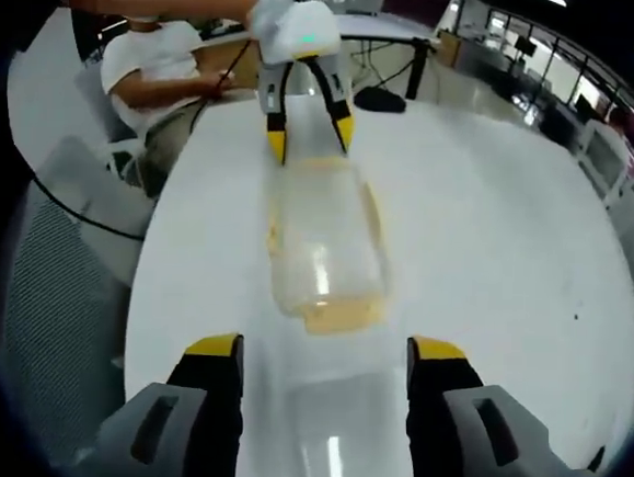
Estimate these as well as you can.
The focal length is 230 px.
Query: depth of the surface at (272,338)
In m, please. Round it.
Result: ~0.18 m
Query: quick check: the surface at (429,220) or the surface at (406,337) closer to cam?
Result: The surface at (406,337)
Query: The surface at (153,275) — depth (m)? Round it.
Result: ~0.21 m
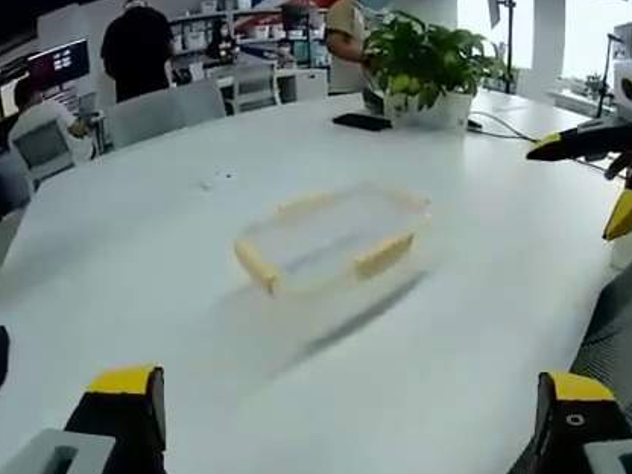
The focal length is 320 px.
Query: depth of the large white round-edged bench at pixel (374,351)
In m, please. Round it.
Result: ~0.25 m
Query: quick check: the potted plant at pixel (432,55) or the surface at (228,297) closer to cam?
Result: The surface at (228,297)
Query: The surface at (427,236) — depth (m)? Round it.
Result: ~0.38 m
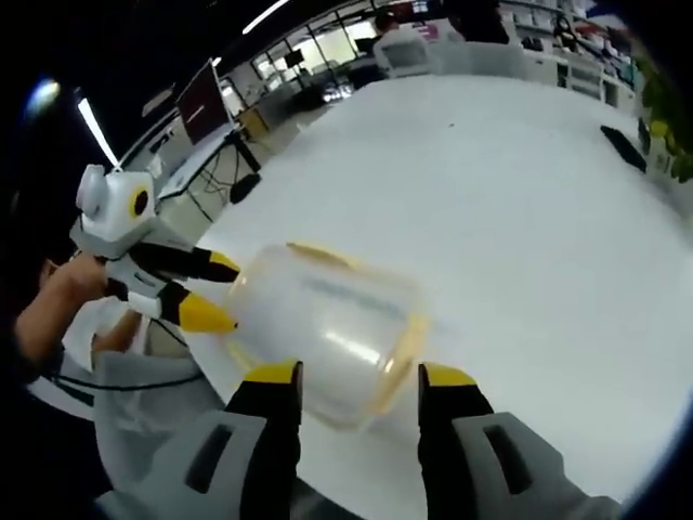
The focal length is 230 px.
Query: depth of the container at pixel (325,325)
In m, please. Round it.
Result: ~0.23 m
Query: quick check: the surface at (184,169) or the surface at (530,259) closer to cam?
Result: The surface at (530,259)
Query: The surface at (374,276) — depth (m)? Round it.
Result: ~0.24 m
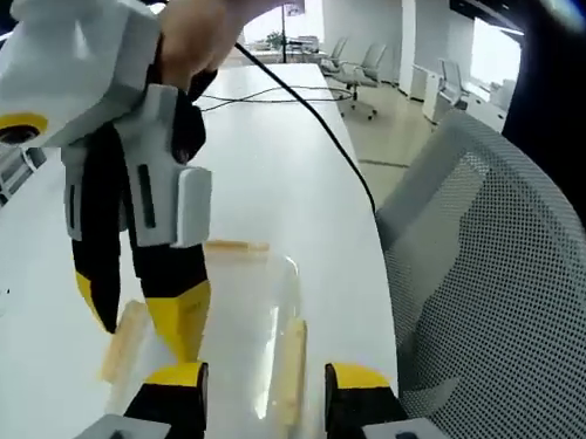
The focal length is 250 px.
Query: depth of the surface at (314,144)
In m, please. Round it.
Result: ~0.46 m
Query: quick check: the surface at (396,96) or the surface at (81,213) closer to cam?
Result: The surface at (81,213)
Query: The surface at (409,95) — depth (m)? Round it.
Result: ~3.77 m
